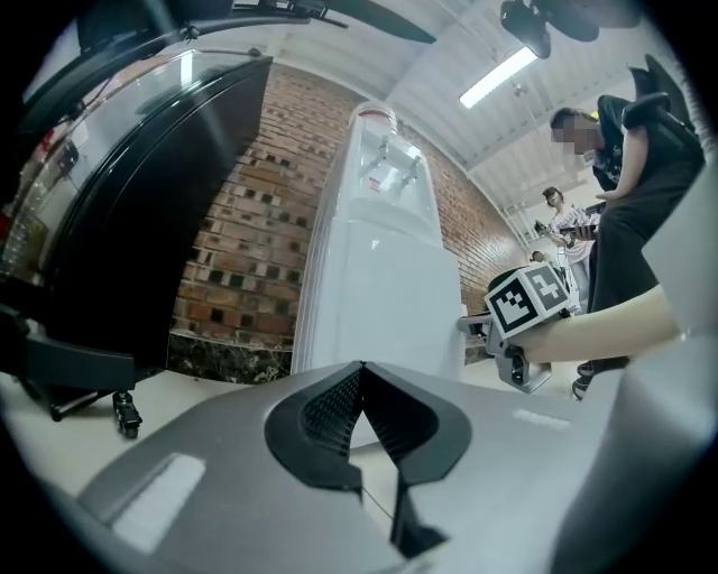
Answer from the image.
Find the dispenser and give the pixel. (387,269)
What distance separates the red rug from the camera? There isn't a red rug in this view.
What distance is the surface at (272,146) from the camera at? about 0.634 m
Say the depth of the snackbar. This photo doesn't show any snackbar.
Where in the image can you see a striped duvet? The camera can't see the striped duvet from here.
distance the surface at (247,197) and the surface at (290,227) about 0.213 m
